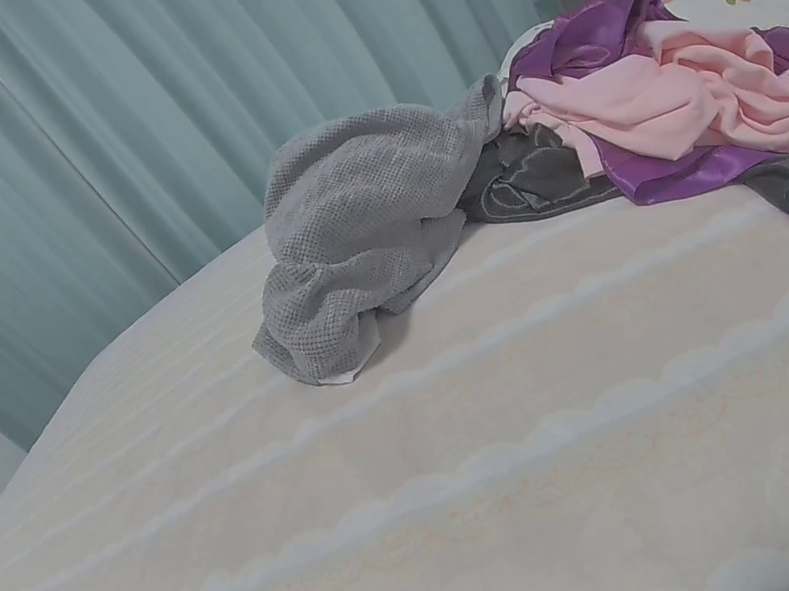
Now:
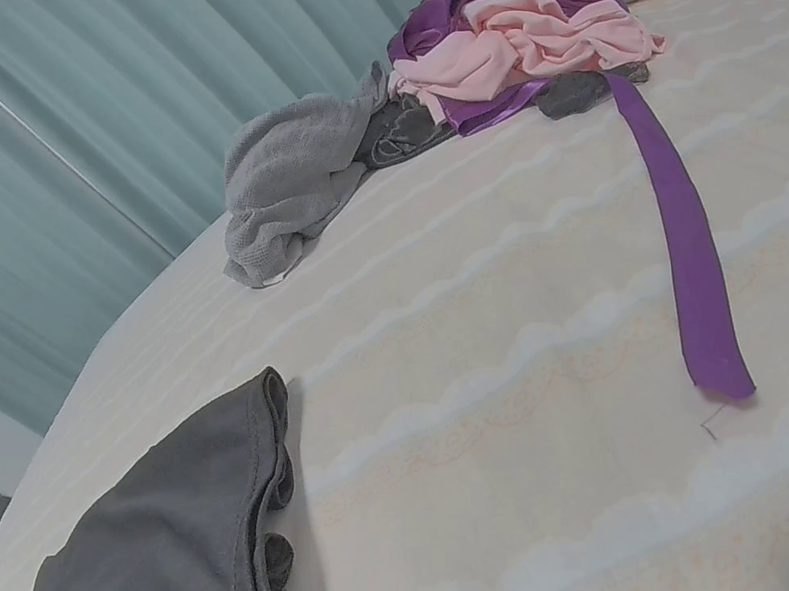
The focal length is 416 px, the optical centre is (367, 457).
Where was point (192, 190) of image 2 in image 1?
[205, 210]
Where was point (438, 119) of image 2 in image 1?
[590, 170]
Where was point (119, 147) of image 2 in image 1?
[133, 155]
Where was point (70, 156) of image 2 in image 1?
[79, 158]
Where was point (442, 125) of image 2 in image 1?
[595, 179]
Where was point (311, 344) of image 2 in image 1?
out of view
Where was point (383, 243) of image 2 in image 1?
[572, 381]
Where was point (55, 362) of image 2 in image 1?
[42, 376]
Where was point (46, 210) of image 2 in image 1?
[48, 214]
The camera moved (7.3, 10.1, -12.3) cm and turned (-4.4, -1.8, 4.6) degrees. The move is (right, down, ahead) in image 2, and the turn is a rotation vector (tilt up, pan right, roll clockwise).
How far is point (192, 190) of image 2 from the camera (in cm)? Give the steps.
In image 1: (205, 210)
Lens distortion: too large to triangulate
Depth: about 132.2 cm
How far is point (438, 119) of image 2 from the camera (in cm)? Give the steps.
In image 1: (590, 170)
Lens distortion: too large to triangulate
Depth: about 32.9 cm
